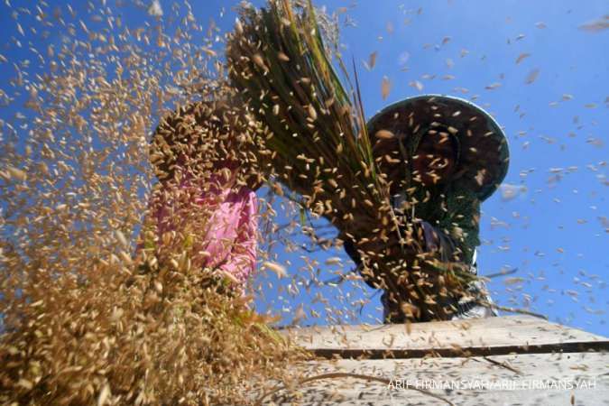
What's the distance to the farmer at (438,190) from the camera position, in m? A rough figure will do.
1.7

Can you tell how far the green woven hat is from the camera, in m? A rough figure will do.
1.7

